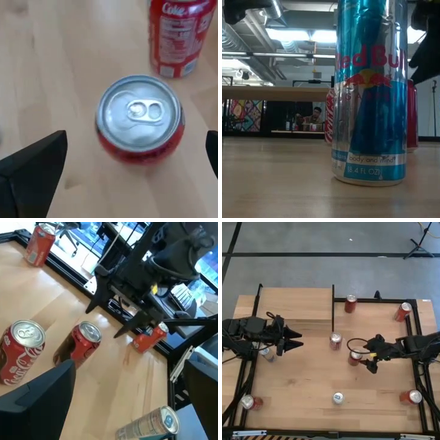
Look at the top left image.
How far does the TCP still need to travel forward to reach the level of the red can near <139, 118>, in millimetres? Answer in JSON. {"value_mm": 27}
